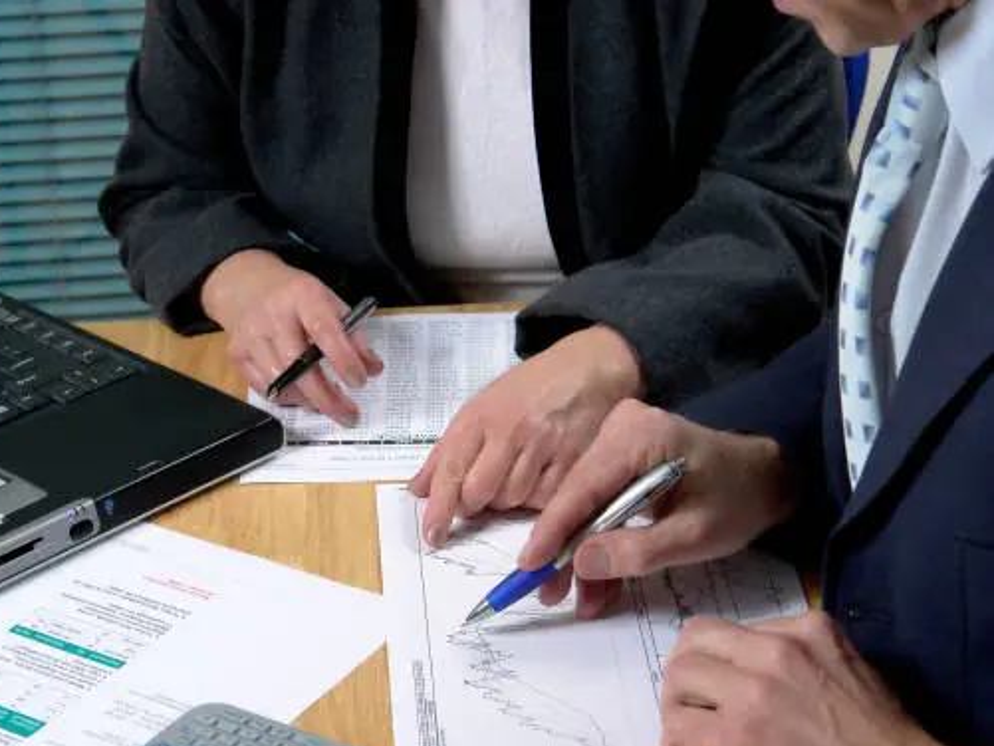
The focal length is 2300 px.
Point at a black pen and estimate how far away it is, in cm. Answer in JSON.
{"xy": [316, 352], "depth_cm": 142.3}
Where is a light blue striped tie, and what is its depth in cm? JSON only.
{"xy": [869, 233], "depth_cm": 116.5}
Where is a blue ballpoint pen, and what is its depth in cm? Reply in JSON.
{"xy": [600, 524], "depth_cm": 120.4}
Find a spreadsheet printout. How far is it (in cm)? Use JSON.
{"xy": [544, 661], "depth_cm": 116.7}
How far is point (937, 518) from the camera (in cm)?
107.3
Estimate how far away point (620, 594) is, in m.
1.218
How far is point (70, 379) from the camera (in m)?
1.383
